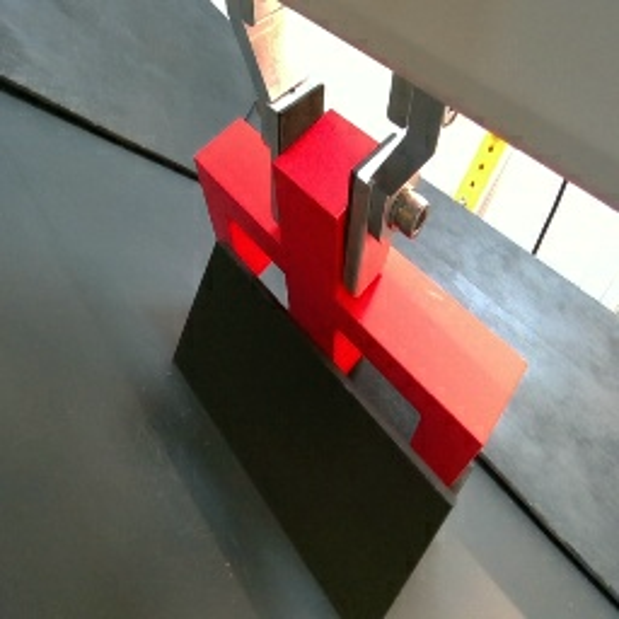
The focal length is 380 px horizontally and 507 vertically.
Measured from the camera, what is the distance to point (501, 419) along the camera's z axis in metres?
0.326

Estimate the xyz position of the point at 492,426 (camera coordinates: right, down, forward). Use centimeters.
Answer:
(6.3, 2.8, 12.4)

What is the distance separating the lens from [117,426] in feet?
0.428

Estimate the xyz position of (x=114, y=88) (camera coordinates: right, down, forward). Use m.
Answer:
(-0.193, -0.173, 0.386)

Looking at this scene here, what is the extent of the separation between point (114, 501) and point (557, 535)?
31.4 cm

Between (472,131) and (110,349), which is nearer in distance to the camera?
(110,349)

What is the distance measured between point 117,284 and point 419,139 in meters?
0.162

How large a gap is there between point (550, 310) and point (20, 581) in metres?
0.430

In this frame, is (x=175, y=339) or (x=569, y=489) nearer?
(x=175, y=339)

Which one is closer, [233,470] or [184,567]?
[184,567]

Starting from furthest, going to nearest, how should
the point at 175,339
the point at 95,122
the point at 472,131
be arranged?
the point at 472,131 → the point at 95,122 → the point at 175,339

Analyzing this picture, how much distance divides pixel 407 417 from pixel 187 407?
0.110 metres

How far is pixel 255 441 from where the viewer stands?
0.149m

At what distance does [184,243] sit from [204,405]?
15.8 centimetres

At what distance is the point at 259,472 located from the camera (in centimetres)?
14.7

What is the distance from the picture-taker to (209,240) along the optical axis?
1.113ft

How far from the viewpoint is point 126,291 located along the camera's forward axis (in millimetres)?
198

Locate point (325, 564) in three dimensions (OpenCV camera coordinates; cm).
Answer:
(0.8, 6.6, 13.0)

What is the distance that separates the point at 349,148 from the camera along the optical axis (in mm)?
133

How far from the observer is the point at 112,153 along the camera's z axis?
0.360 metres

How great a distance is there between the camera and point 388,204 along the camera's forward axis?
4.27 inches

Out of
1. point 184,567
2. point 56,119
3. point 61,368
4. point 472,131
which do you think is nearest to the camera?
point 184,567

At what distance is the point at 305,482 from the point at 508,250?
1.230 ft
